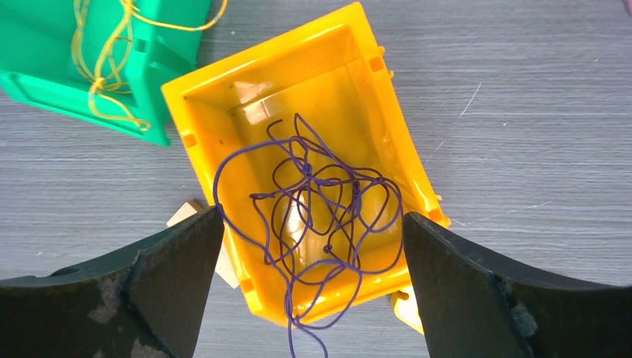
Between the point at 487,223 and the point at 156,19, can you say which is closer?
the point at 156,19

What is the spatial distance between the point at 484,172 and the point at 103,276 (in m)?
0.253

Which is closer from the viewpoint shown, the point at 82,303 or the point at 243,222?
the point at 82,303

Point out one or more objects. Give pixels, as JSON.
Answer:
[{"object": "yellow bin", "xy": [358, 98]}]

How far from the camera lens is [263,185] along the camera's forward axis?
25.3 cm

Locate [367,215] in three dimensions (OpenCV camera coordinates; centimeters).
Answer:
(3.9, 2.8, 25.4)

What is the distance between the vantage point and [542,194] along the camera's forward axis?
0.814 feet

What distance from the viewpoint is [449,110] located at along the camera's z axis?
0.247 meters

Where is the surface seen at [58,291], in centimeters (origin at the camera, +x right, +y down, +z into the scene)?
(-4.5, 1.9, 5.6)

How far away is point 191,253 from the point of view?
11.4 cm

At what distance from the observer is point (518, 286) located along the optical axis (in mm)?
65

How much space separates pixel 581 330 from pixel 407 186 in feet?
0.439

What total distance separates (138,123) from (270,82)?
0.091 metres

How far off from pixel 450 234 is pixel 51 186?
0.313 m

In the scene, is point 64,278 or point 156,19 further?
point 156,19

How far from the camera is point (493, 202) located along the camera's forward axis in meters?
0.250

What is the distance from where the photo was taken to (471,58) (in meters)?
0.244

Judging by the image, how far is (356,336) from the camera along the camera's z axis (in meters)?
0.264
